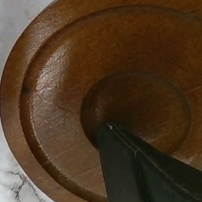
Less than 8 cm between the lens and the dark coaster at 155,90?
Nope.
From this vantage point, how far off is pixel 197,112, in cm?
Approximately 14.5 cm.
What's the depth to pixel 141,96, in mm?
Depth: 145 mm.
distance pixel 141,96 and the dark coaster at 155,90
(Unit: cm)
Close to 0.6 cm.
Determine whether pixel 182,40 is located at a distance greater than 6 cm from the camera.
Yep.
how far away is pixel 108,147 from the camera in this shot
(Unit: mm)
It's roughly 140 mm from the lens.
